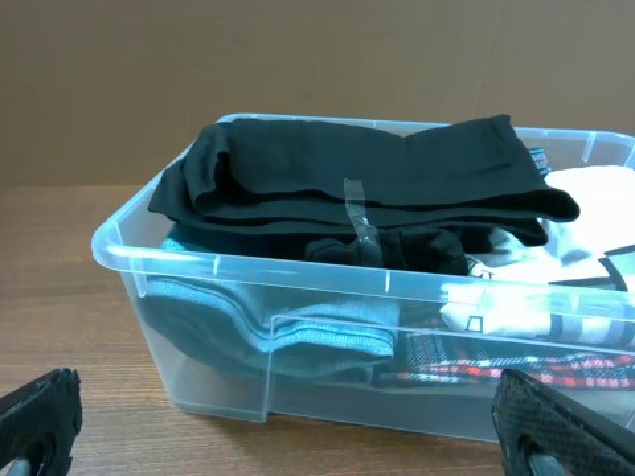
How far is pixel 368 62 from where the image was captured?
1.766 ft

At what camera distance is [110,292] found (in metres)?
0.384

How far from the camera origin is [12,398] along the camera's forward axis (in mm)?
72

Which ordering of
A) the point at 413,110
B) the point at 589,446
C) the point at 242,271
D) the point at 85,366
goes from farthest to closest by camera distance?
the point at 413,110 > the point at 85,366 > the point at 242,271 > the point at 589,446

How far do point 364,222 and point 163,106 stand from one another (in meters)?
0.402

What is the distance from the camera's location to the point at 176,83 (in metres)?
0.529

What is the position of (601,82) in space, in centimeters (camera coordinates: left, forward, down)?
(-37.2, 58.4, -20.5)

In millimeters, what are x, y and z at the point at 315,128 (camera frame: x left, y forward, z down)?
(2, 338, -86)

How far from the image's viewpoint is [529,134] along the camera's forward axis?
407 mm

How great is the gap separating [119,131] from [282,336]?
44.5 cm

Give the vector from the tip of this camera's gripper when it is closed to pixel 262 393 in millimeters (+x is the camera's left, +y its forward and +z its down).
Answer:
(28, 169, 62)

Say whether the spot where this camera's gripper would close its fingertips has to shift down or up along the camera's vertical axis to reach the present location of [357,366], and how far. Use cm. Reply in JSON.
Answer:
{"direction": "down", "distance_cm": 3.8}

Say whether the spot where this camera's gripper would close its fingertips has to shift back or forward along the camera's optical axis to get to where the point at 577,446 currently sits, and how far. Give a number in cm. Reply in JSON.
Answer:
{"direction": "back", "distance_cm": 2.4}

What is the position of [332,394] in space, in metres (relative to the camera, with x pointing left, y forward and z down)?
(-0.009, 0.261, 0.095)

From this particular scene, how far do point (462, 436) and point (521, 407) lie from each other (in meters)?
0.215

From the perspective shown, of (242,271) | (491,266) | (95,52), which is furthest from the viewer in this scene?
(95,52)

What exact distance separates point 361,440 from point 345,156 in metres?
0.190

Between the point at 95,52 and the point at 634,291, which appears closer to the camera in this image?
the point at 634,291

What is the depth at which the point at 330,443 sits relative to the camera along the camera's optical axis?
267 millimetres

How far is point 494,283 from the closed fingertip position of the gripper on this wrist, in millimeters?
127

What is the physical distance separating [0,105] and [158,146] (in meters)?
0.200

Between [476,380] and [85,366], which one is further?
[85,366]

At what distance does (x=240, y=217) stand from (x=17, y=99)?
1.522 feet

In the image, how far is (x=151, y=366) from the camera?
1.023ft

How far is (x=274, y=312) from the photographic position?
0.756 ft

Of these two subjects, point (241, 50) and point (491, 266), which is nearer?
point (491, 266)

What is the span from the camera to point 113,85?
52.2 cm
